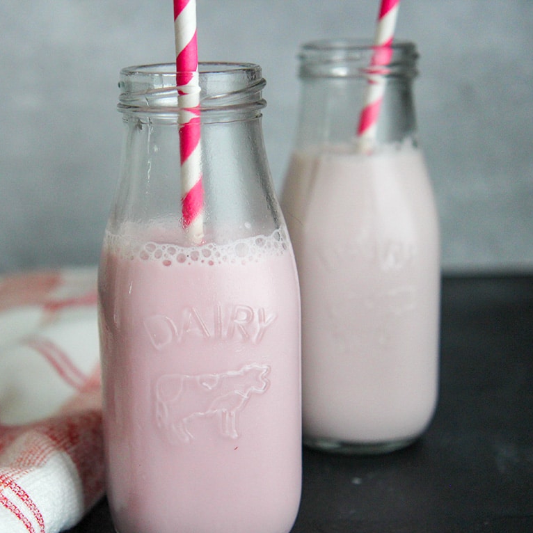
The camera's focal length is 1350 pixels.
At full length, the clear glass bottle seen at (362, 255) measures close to 0.14 m.
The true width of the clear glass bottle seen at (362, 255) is 0.05 m.
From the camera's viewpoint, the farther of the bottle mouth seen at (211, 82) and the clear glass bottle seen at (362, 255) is the clear glass bottle.
